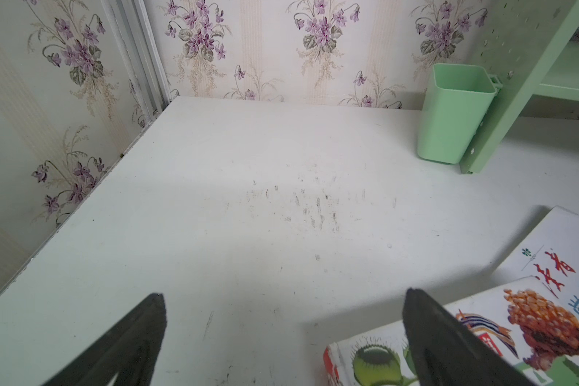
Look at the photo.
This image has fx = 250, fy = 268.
Checking alignment with the small green cup at pixel (447, 106): does the arm go left or right?
Answer: It's right for the small green cup at pixel (447, 106).
What's the approach-axis offset to the green nature book at pixel (527, 327) from the fingertips?
Answer: Approx. 1.6 in.
In the eye-in-hand camera, how far vertically is the green nature book at pixel (527, 327) from the gripper's approach line?
Answer: About 3.2 in down.
